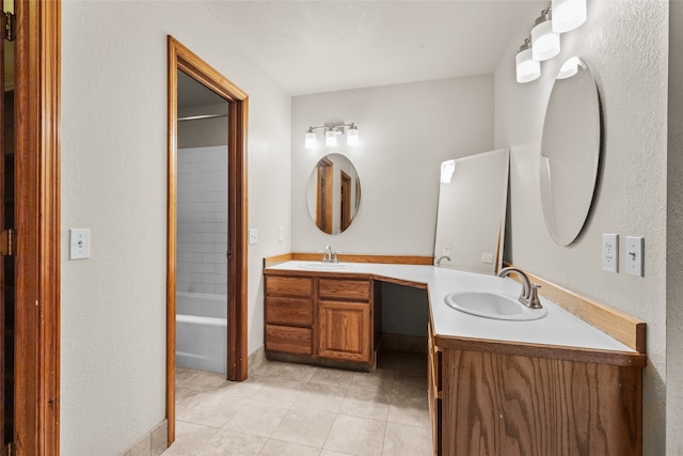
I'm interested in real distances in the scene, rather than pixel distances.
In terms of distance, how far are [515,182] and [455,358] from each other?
5.31 ft

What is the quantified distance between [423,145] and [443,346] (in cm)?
225

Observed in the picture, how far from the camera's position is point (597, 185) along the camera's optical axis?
116 cm

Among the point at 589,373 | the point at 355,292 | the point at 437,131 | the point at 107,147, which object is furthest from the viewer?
the point at 437,131

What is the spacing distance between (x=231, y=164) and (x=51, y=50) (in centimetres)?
124

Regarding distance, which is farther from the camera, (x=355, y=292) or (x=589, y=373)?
(x=355, y=292)

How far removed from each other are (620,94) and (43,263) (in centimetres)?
205

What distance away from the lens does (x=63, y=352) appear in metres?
1.16

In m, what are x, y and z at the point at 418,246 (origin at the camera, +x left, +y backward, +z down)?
(-0.72, -2.92, 0.17)

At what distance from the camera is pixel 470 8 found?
6.26ft

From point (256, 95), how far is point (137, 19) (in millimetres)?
1135

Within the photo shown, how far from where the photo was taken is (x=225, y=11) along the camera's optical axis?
194 cm

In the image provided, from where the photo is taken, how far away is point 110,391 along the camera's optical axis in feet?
4.39

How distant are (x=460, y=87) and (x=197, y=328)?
3076mm

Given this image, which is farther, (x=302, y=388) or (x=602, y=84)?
(x=302, y=388)

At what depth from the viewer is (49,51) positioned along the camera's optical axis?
1099 millimetres

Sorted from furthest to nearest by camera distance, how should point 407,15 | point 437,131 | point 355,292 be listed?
point 437,131 > point 355,292 > point 407,15

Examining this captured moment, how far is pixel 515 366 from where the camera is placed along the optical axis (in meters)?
1.01

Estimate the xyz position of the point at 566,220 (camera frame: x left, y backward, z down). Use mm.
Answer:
(-983, -1367, -33)

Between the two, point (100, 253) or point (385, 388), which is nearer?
point (100, 253)

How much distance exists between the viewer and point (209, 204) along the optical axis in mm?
3381

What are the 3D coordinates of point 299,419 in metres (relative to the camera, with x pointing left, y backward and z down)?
(0.25, -1.89, 1.15)

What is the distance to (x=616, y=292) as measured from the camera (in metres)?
1.05
